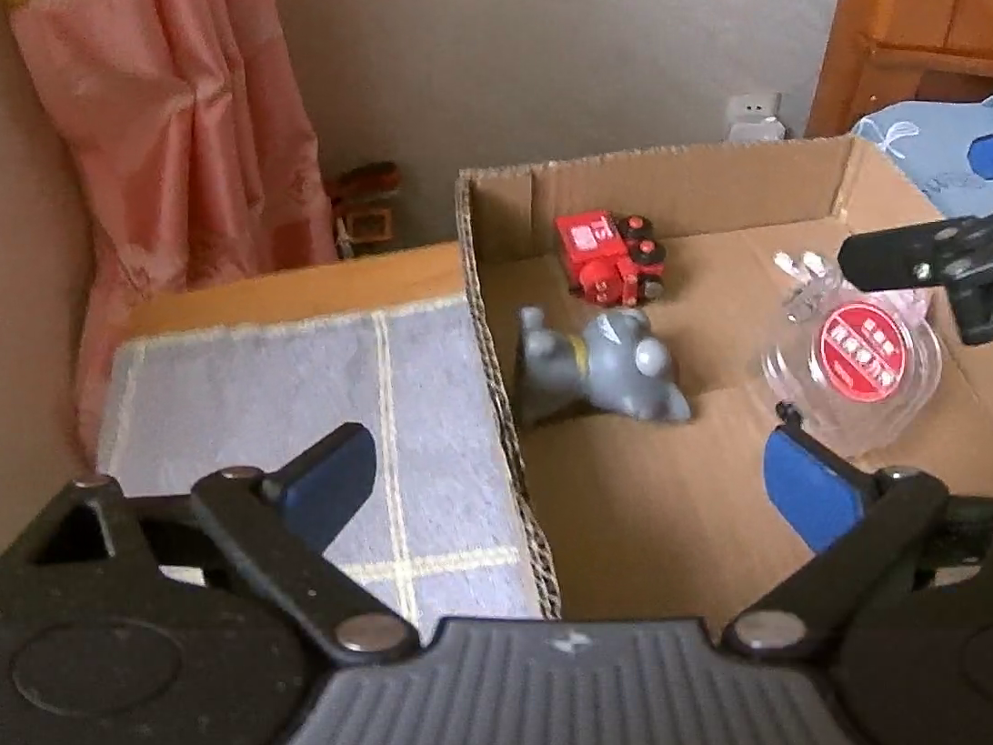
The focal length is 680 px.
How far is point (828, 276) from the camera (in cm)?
36.3
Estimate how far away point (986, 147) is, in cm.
24.1
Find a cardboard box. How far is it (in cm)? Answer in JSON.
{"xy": [656, 521], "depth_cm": 26.2}
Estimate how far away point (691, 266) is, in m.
0.38
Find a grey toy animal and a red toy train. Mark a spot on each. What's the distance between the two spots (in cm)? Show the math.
Grey toy animal: at (616, 366), depth ≈ 27.7 cm
Red toy train: at (611, 258), depth ≈ 34.3 cm
Difference in the image plane ≈ 4.5 cm
Depth difference = 34.3 - 27.7 = 6.6 cm
Straight-line distance = √(difference in the image plane² + depth difference²) = √(4.5² + 6.6²) = 8.0 cm
